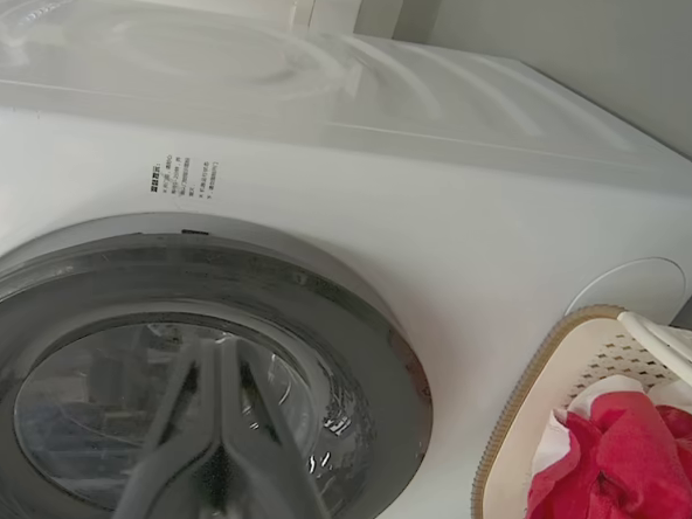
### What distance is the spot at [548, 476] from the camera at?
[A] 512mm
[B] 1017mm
A

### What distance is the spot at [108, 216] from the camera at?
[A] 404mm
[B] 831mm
A

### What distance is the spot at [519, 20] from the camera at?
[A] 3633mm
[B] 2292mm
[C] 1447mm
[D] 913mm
D

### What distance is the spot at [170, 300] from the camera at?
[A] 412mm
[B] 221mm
A

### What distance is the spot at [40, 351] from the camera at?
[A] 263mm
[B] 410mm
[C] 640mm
B

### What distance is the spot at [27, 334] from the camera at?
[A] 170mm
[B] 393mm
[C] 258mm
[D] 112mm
B

